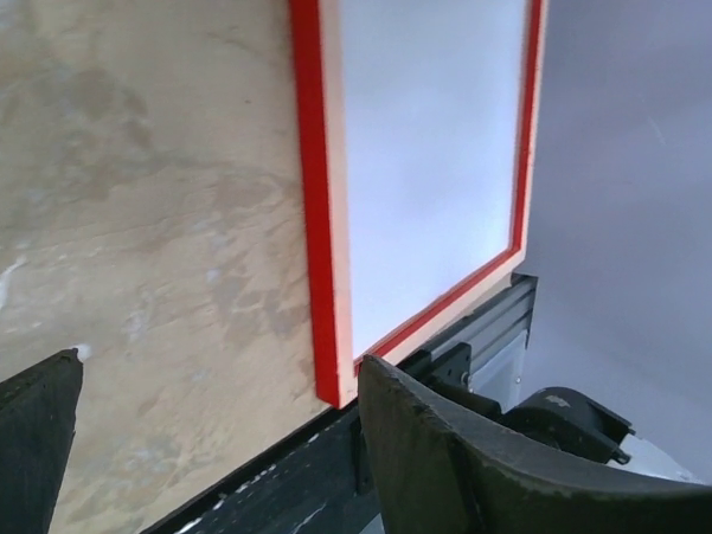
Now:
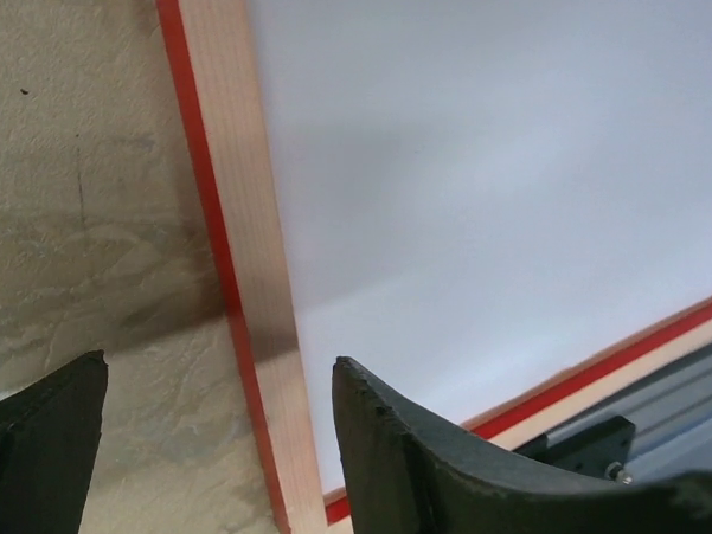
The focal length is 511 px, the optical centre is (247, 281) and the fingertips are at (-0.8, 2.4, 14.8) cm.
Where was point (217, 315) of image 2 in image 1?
[302, 236]
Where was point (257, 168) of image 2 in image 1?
[339, 148]
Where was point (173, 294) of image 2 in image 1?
[286, 220]
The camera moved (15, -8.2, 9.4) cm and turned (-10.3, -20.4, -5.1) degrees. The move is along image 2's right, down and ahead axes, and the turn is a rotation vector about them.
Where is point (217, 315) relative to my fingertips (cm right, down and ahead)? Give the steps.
In image 1: (302, 236)
Lens distortion: small
Corrected for the turn = (302, 236) rotated by (10.3, 20.4, 5.1) degrees = (517, 144)
Shift in x = 517 − 217 = 300 px
Pixels from centre = 517 − 247 = 270 px
Depth = (focal length × move right − pixels from centre × move ahead) ÷ shift = (511 × 15 − 270 × 9.4) ÷ 300 = (7665 − 2538) ÷ 300 = 5127 ÷ 300 = 17.1 cm
Right of the camera = (x − centre x) × depth ÷ focal length = (217 − 247) × 17.1 ÷ 511 = -1.0 cm
Down from the camera = (y − centre y) × depth ÷ focal length = (315 − 281) × 17.1 ÷ 511 = 1.1 cm
From the fingertips = (right, down, depth) − fingertips = (-1.0, 1.1, 17.1) − (-0.8, 2.4, 14.8) = (-0.2, -1.3, 2.3) cm
Would the fingertips close on that exact spot? no
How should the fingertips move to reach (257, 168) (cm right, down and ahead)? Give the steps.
In image 1: (339, 148)
Lens distortion: small
Corrected for the turn = (339, 148) rotated by (10.3, 20.4, 5.1) degrees = (585, 33)
Shift in x = 585 − 257 = 328 px
Pixels from centre = 585 − 247 = 338 px
Depth = (focal length × move right − pixels from centre × move ahead) ÷ shift = (511 × 15 − 338 × 9.4) ÷ 328 = (7665 − 3177.2) ÷ 328 = 4487.8 ÷ 328 = 13.7 cm
Right of the camera = (x − centre x) × depth ÷ focal length = (257 − 247) × 13.7 ÷ 511 = 0.3 cm
Down from the camera = (y − centre y) × depth ÷ focal length = (168 − 281) × 13.7 ÷ 511 = -3.0 cm
From the fingertips = (right, down, depth) − fingertips = (0.3, -3.0, 13.7) − (-0.8, 2.4, 14.8) = (1.1, -5.4, -1.1) cm
Would the fingertips close on that exact spot? no
